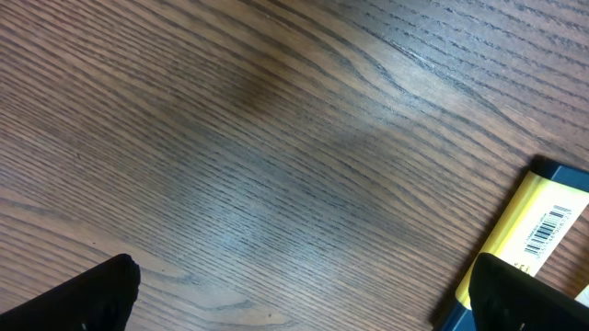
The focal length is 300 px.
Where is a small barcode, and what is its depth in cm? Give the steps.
Position in the image: (553, 217)
Edges: (530, 252), (562, 207)
Span in pixels = √((562 − 530)² + (252 − 207)²) = 55 px
Real span ≈ 2.5 cm
Depth = focal length × real span / span in pixels = 300 × 2.5 / 55 = 13.6 cm
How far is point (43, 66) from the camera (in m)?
0.14
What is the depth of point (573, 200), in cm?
12.9
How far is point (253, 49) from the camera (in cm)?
13.3
